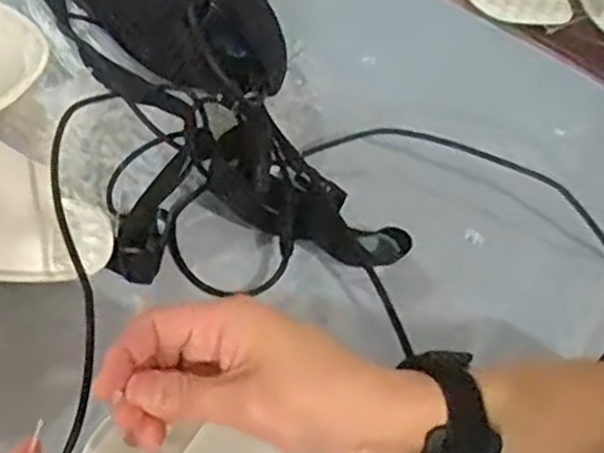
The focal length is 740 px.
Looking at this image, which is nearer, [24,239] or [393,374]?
[393,374]

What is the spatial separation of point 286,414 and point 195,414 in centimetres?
4.0

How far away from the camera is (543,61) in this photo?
754mm

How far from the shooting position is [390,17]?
2.537 ft

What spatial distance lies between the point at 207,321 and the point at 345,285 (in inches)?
9.31

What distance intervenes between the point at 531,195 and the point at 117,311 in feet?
1.07

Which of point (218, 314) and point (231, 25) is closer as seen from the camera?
point (218, 314)

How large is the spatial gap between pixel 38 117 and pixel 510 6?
1.607 ft

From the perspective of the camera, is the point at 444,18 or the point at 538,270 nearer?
the point at 538,270

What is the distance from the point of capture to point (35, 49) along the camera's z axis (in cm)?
56.8

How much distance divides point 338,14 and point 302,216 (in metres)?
0.32

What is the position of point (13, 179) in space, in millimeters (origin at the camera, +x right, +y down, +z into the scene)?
(-187, -30, 460)

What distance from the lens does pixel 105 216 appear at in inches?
21.03

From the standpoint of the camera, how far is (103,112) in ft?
1.90

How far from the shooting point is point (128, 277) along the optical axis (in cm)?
51.3

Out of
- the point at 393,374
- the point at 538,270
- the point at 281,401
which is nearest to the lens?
the point at 281,401

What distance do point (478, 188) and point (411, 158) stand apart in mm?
57

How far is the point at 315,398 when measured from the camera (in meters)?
0.30

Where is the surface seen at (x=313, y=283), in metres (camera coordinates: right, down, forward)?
(0.007, 0.041, 0.545)

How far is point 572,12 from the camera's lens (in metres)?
0.78

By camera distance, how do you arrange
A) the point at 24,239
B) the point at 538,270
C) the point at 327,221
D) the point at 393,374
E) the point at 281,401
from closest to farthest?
the point at 281,401 < the point at 393,374 < the point at 24,239 < the point at 327,221 < the point at 538,270

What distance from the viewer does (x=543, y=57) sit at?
0.76 metres

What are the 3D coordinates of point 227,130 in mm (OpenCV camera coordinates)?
(-59, -75, 577)
